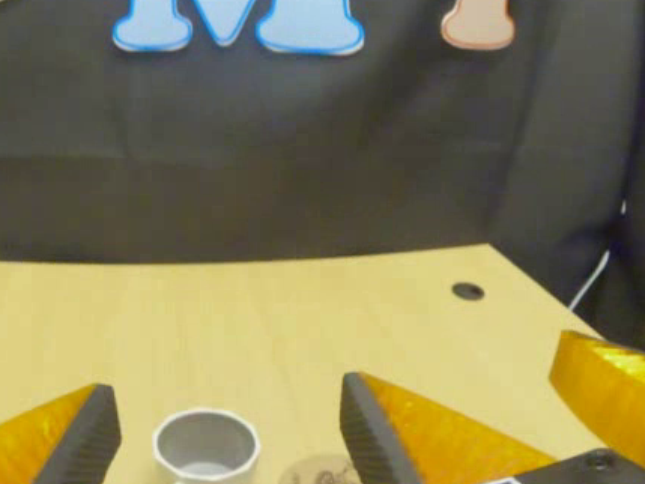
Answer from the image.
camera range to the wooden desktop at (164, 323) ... 60 cm.
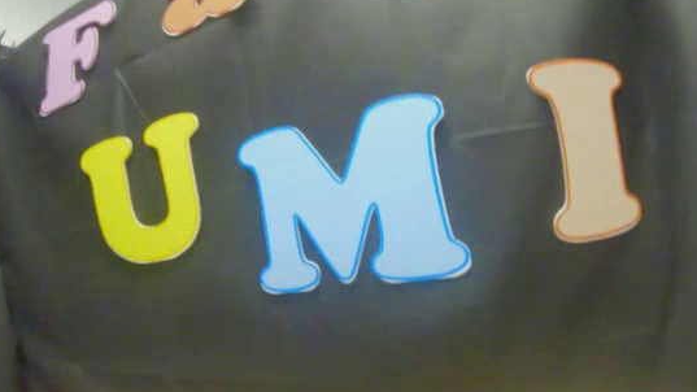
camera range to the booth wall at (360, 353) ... 61 cm.
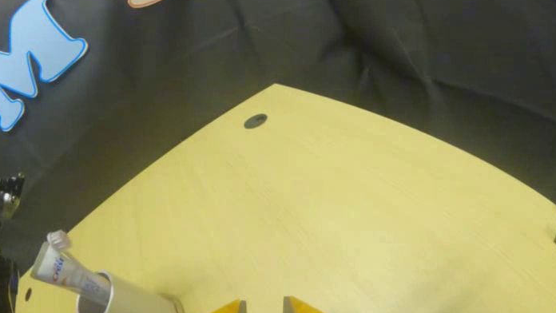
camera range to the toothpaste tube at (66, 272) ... 14 cm.
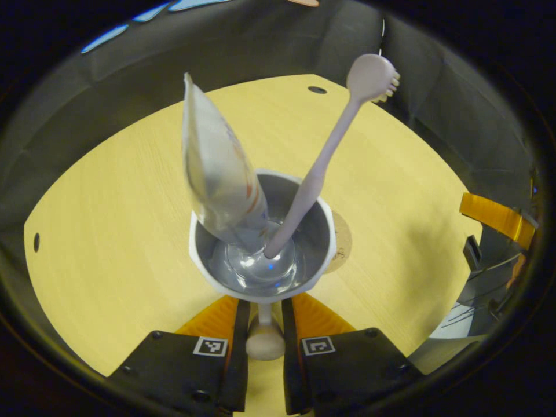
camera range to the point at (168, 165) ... 26 cm.
